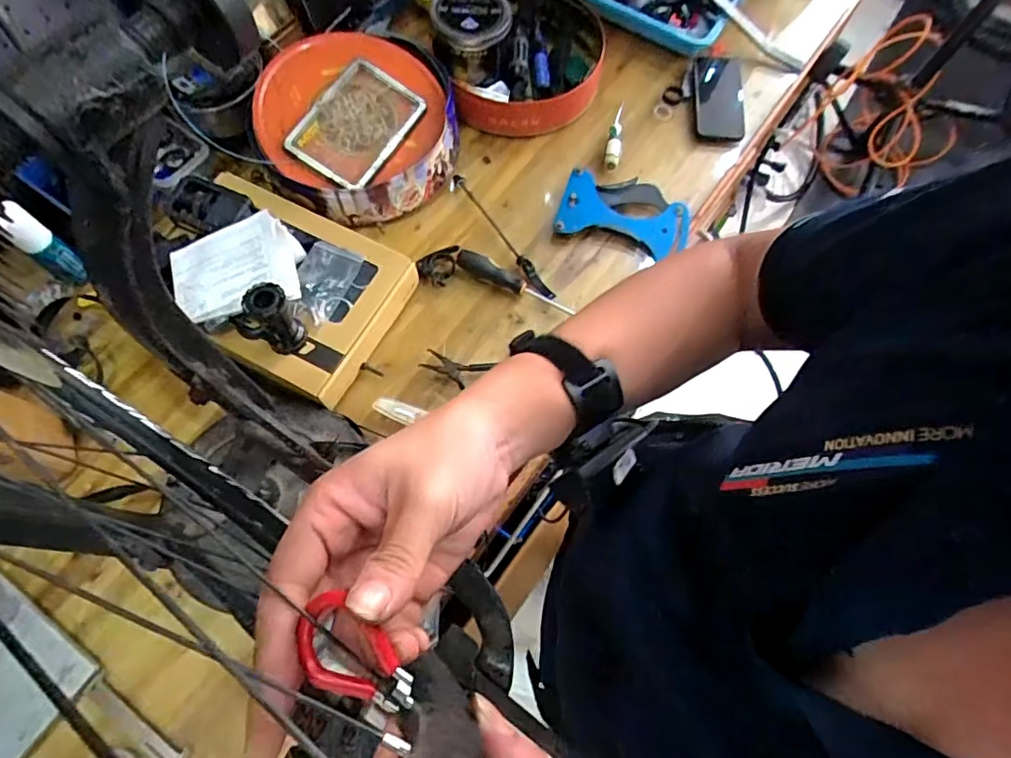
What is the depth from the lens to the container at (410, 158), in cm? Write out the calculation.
Edge pixels: (250, 125), (458, 125)
True span parallel to the image plane ≈ 30.1 cm
Span in pixels = 458 - 250 = 208 px
Focal length ≈ 560 px
Depth = focal length * true span / span in pixels = 560 * 30.1 / 208 = 81.0 cm
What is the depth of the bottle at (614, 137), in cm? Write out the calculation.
Edge pixels: (621, 105), (610, 170)
True span parallel to the image plane ≈ 10.7 cm
Span in pixels = sqrt((621 - 610)^2 + (170 - 105)^2) = 66 px
Depth = focal length * true span / span in pixels = 560 * 10.7 / 66 = 90.8 cm
